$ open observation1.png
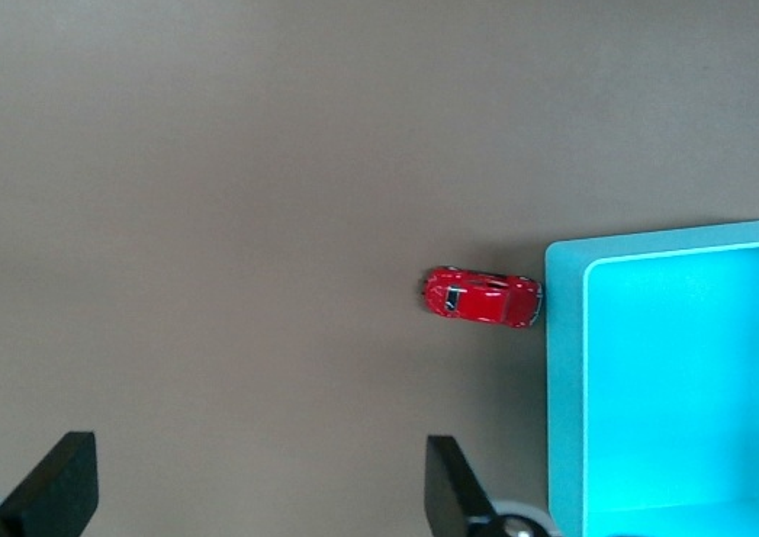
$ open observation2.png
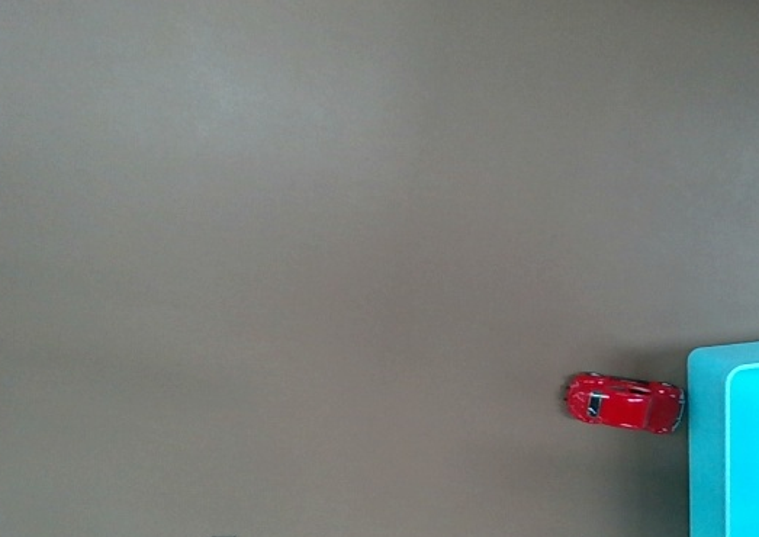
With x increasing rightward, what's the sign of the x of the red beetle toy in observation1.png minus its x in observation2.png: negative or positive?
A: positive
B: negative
B

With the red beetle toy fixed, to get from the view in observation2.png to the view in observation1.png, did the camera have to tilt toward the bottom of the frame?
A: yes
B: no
A

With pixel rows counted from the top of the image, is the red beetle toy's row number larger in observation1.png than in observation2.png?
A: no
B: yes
A

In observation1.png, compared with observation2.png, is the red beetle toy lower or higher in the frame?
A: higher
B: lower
A

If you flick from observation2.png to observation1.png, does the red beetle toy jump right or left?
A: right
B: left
B

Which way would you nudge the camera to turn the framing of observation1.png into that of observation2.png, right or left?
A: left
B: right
A

